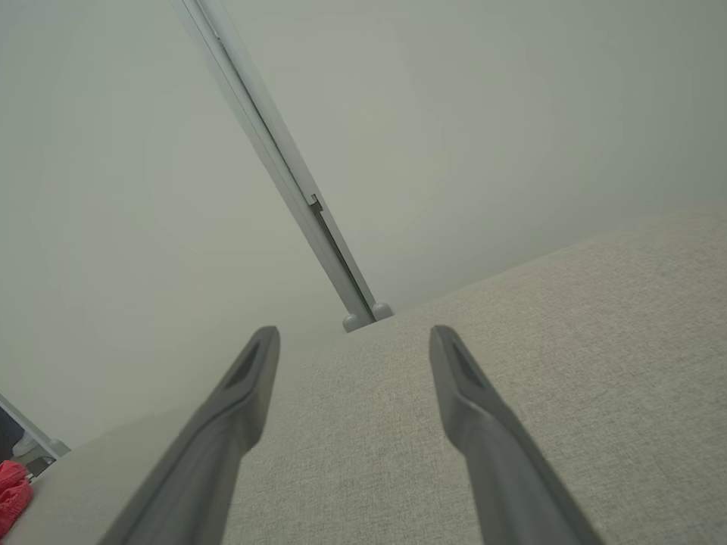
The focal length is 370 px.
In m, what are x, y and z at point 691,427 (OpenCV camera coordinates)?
(0.179, 0.084, 0.198)

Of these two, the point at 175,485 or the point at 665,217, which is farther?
the point at 665,217

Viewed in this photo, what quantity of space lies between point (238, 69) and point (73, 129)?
33.6cm

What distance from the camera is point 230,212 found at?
2.414 ft

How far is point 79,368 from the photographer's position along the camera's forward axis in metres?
0.891

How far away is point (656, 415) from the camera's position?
213 millimetres

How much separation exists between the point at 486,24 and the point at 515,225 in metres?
0.333

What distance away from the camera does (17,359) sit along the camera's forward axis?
883 mm

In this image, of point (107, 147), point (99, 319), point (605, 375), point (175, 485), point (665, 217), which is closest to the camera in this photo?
point (175, 485)

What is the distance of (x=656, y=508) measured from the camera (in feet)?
0.565

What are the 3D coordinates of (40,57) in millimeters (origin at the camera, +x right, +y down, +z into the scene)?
(-564, -377, 637)

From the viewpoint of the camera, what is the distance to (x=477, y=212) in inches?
28.32

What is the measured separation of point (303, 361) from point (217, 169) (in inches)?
17.35

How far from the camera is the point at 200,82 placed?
653mm

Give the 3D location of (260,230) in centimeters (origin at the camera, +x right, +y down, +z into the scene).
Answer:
(-20.6, -8.4, 74.8)

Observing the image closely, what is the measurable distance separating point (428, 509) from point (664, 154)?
0.745 meters

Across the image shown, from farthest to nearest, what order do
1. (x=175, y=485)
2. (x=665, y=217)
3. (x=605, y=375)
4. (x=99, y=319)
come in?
(x=99, y=319) > (x=665, y=217) > (x=605, y=375) > (x=175, y=485)

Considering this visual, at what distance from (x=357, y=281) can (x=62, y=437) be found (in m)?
0.985

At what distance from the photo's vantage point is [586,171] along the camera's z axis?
2.242 feet

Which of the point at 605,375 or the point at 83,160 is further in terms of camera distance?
the point at 83,160

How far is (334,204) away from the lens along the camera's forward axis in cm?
72.4

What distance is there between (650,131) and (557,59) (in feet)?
0.676

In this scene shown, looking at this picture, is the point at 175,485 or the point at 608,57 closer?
the point at 175,485
